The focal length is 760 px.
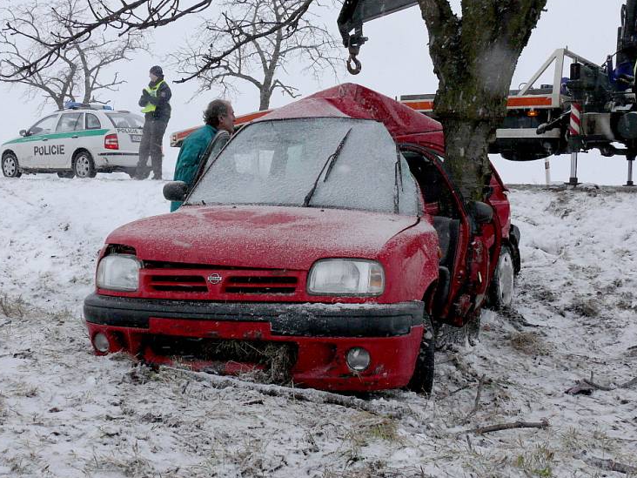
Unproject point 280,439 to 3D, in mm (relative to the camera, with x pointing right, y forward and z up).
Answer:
(-163, 3258, -864)

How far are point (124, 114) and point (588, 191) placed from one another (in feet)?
36.0

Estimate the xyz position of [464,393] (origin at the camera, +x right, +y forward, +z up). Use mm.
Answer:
(917, 4768, -970)

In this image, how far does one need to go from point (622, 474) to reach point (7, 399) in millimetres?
2764

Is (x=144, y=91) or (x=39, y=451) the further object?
(x=144, y=91)

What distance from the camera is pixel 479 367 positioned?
558 cm

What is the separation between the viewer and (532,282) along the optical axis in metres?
8.46

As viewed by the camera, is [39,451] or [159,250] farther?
[159,250]

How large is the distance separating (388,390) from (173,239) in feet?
4.88

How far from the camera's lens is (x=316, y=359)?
13.0 ft

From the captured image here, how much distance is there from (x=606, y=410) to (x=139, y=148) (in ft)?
46.8

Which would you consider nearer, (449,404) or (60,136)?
(449,404)

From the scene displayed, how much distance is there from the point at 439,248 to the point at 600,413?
1.38 m

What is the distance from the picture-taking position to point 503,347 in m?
6.38

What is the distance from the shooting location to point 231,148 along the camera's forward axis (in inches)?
222

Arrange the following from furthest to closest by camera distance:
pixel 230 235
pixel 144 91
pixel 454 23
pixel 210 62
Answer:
pixel 144 91 > pixel 210 62 > pixel 454 23 > pixel 230 235

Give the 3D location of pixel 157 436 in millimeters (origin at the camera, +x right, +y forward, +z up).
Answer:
(-669, 3139, -823)

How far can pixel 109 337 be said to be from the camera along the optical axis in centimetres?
434

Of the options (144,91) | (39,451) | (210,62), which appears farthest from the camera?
(144,91)

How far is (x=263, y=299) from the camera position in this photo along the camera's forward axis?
394 cm

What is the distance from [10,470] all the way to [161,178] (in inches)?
586

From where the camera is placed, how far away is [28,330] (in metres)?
5.41

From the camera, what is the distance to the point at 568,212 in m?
10.7
